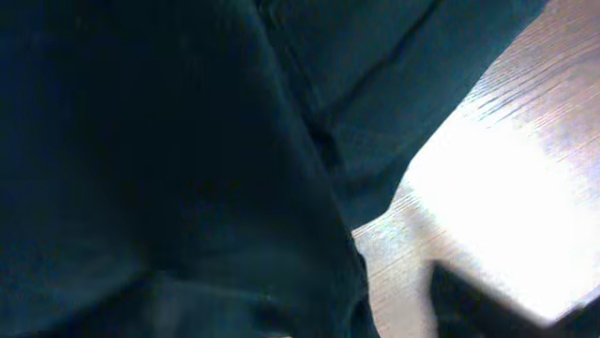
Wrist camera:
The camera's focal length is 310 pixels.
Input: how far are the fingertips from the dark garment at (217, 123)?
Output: roughly 0.096 m
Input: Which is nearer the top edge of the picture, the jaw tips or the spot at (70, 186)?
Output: the spot at (70, 186)
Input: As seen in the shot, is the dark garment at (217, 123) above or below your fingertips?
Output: above
